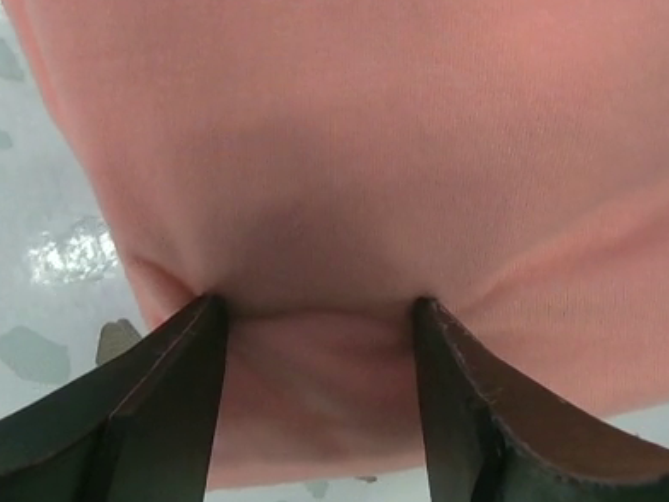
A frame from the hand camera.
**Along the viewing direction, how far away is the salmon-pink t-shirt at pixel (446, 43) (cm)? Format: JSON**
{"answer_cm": 13.2}

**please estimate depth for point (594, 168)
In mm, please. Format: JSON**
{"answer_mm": 140}

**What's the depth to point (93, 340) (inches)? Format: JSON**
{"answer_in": 6.5}

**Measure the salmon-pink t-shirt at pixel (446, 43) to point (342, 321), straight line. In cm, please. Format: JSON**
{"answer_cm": 6.7}

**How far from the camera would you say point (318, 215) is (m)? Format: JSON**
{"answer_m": 0.145}

